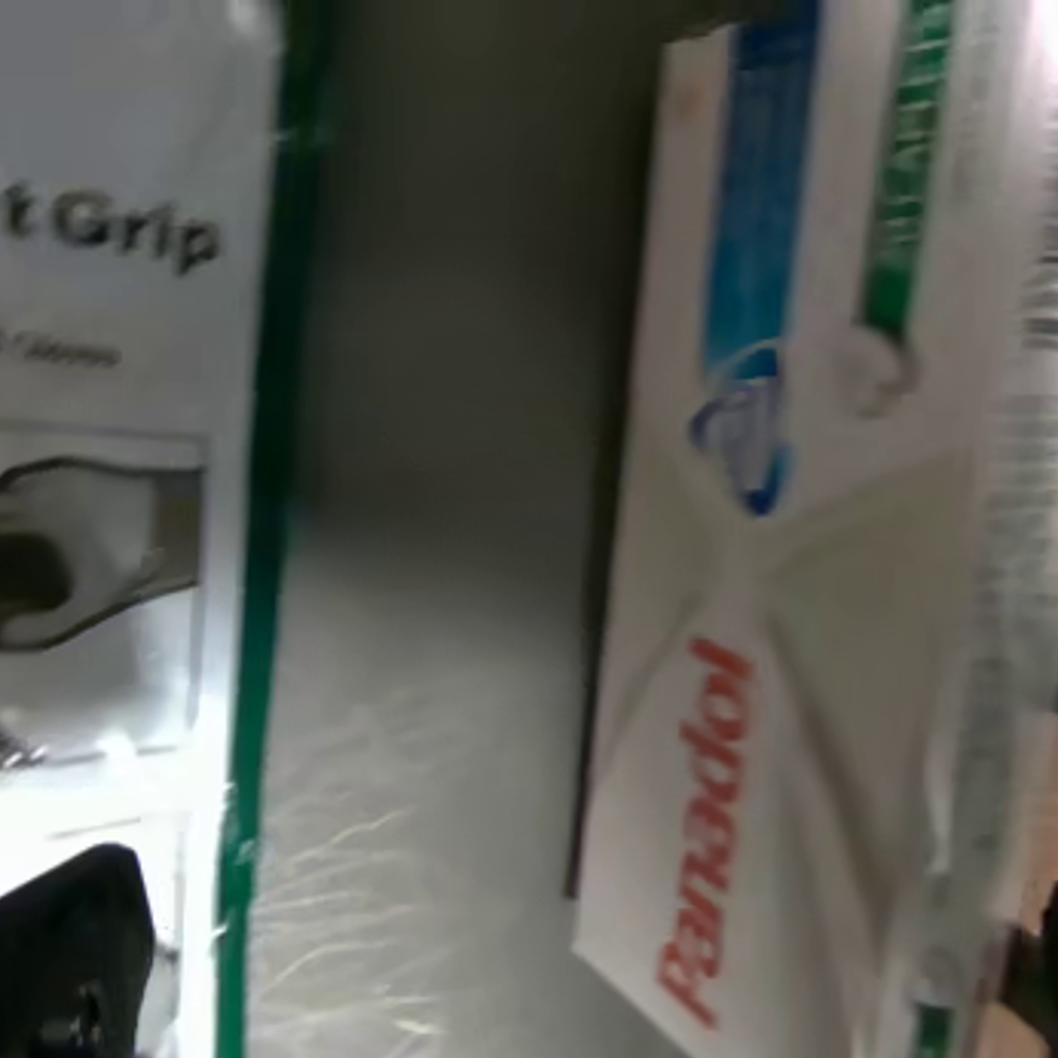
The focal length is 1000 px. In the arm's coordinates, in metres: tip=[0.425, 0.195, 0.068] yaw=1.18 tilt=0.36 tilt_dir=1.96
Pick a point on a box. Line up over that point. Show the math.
Box: at (781, 640)
Going straight down, the gripper lands at: (495, 732)
Error right in the picture ≈ 0.027 m
Error up in the picture ≈ 0.021 m
Picture right, in the arm's axes = (cos(yaw), sin(yaw)) = (cos(1.18), sin(1.18)) = (0.381, 0.925)
Picture up, in the arm's axes = (-sin(yaw), cos(yaw)) = (-0.925, 0.381)
Move = error right × picture right + error up × picture up = 0.027 × (0.381, 0.925) + 0.021 × (-0.925, 0.381) = (-0.009, 0.033) m
New position = tip + move = (0.425, 0.195) + (-0.009, 0.033) = (0.416, 0.228) m
Length of the move = √((-0.009)² + 0.033²) = 0.034 m
Lined up to begin with (within 0.02 m)? 0.034 ≥ 0.02, so no
